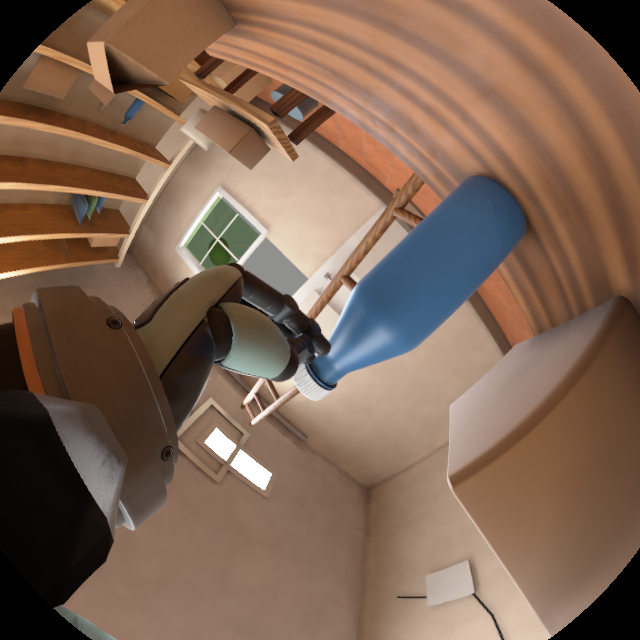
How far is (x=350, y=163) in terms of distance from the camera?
199.2 cm

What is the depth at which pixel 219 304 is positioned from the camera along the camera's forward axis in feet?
0.265

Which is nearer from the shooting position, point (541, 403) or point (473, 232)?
point (541, 403)

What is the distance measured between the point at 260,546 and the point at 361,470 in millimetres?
1913

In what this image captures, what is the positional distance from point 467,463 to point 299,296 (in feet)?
7.814

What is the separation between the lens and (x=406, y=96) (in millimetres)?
108

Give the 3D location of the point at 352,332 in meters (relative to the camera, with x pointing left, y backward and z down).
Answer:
(-0.022, -0.158, 0.008)

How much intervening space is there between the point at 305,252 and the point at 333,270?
13.51 inches

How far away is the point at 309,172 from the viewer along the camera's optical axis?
2137mm

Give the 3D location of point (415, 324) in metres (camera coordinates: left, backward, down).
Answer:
(-0.060, -0.141, 0.003)

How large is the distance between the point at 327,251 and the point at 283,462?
94.46 inches

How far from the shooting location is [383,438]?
270.6cm

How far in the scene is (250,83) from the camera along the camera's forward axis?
120.5 centimetres

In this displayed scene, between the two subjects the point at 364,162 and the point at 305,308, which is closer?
the point at 364,162

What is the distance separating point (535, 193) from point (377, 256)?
2.203 meters

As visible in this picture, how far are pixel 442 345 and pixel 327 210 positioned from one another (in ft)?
6.129

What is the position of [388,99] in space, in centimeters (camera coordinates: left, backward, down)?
(-5.5, -12.5, -17.6)

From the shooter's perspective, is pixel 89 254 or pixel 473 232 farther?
pixel 89 254

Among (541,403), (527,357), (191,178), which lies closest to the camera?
(541,403)

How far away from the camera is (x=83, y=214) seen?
1.157m

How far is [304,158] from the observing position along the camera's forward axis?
210.4 cm

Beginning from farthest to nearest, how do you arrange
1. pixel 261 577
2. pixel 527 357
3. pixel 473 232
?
1. pixel 261 577
2. pixel 527 357
3. pixel 473 232

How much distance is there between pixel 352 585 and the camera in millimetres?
1372
